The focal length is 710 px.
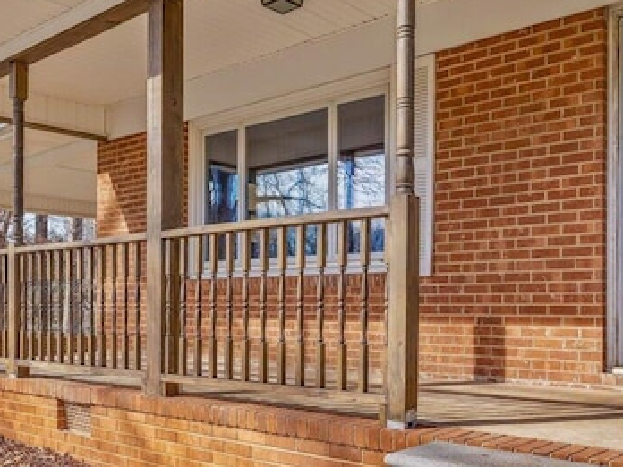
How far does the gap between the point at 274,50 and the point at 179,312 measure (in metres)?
2.65

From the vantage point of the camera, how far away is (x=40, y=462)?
14.7ft

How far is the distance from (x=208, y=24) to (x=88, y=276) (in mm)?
1979

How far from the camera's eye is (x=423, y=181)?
4.78 metres

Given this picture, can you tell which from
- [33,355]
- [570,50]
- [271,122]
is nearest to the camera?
[570,50]

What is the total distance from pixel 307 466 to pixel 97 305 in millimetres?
2136

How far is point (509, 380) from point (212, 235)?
6.52ft

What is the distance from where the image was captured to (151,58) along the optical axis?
13.5 ft

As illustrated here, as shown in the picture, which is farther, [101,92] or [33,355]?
[101,92]

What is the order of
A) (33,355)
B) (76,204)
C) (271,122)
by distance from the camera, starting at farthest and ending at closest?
(76,204), (271,122), (33,355)

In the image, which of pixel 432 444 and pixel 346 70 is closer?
pixel 432 444

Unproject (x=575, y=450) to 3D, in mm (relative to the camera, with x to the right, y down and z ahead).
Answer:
(890, 730, 2268)

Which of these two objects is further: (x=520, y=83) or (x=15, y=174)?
(x=15, y=174)

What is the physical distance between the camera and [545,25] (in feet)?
13.8

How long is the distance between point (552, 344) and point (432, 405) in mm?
1075

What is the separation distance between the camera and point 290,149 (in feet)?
19.7

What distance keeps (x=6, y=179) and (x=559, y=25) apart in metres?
9.04

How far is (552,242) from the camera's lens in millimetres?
4079

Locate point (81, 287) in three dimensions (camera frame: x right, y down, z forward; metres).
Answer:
(-1.42, 0.35, 4.61)

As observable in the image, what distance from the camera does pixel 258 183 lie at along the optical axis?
6.26 m

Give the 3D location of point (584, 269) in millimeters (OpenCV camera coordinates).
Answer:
(1562, 202, 3917)

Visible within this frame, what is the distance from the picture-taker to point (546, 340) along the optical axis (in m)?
4.05

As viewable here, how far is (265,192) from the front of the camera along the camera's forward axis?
622 centimetres
